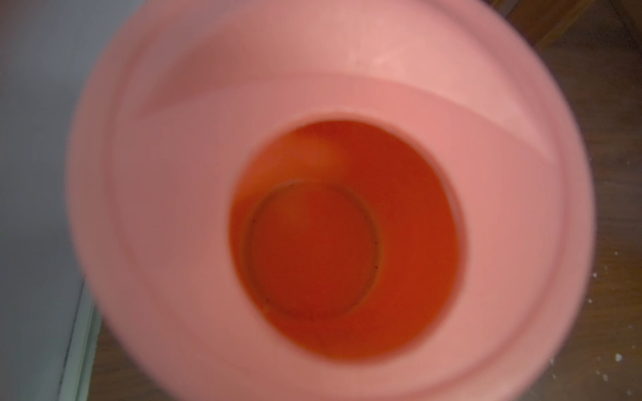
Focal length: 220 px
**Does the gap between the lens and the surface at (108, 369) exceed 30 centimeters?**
nope

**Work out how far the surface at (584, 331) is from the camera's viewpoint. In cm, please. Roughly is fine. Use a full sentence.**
In this image, the depth of the surface at (584, 331) is roughly 15 centimeters.

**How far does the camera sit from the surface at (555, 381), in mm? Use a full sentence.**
The distance between the lens and the surface at (555, 381) is 143 millimeters.

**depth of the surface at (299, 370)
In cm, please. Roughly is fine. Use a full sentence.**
The camera sees the surface at (299, 370) at a depth of 5 centimeters.

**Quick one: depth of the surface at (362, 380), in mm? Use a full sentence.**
From where the picture was taken, the surface at (362, 380) is about 50 millimeters away.

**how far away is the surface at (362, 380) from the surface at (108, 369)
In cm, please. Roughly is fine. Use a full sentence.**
The distance of the surface at (108, 369) from the surface at (362, 380) is about 16 centimeters.

